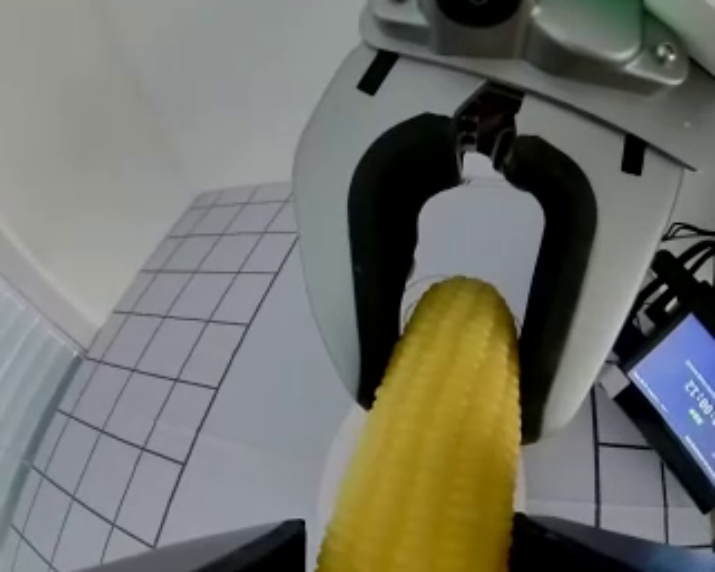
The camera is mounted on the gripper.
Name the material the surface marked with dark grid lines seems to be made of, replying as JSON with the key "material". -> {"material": "ceramic tile"}
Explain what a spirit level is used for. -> A spirit level is used to check whether a surface is perfectly horizontal or vertical.
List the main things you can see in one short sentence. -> I can see a corn cob, a gripper with black-lined jaws, white surfaces with dark grid lines, and a device with a lit screen.
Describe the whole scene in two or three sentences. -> A close-up view shows a yellow corn cob in front of a grey and white gripper with black-lined, curved jaws. Behind it are pale walls and white surfaces marked with dark grid lines. A device with a glowing blue-purple screen sits at the right edge.
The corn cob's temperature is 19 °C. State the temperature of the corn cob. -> 19 °C
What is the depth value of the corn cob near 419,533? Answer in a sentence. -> The corn cob near 419,533 sits about 5.4 cm away.
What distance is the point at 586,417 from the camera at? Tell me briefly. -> 18.5 cm from the camera.
